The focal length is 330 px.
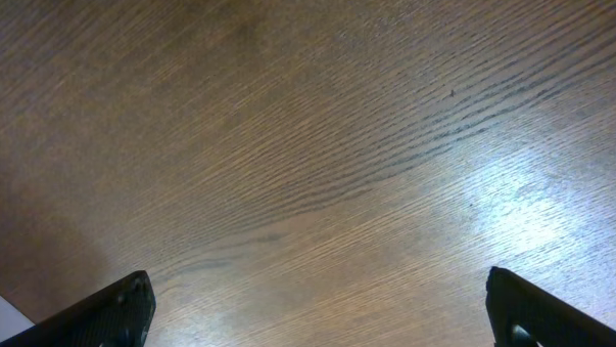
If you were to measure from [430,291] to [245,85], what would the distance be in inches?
8.12

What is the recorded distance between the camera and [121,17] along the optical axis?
198 mm

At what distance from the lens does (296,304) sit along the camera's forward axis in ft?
0.903

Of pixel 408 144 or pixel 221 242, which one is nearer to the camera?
pixel 408 144

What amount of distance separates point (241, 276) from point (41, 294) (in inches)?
7.30

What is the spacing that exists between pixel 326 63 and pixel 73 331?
0.174m

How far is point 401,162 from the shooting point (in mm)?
219

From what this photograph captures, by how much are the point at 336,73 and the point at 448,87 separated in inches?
2.70

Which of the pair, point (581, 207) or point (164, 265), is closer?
point (581, 207)

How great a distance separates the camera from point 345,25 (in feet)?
0.622

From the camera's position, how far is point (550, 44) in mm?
184

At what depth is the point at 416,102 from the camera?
0.667ft

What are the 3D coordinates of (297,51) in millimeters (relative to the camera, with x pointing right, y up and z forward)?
(-6, 73, 198)

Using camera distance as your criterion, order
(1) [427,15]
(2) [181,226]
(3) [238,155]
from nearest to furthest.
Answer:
(1) [427,15]
(3) [238,155]
(2) [181,226]

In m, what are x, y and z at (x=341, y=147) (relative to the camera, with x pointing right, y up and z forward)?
(0.022, 0.017, 0.219)

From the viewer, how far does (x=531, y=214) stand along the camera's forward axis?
22.6cm

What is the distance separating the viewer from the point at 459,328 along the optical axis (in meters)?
0.272

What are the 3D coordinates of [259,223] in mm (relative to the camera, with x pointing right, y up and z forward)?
(-35, -37, 247)

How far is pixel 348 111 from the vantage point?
209 mm

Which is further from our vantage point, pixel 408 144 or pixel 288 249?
pixel 288 249

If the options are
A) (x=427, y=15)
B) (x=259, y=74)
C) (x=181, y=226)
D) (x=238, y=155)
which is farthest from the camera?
(x=181, y=226)

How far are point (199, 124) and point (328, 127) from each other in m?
0.085

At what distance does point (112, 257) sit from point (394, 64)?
261 millimetres
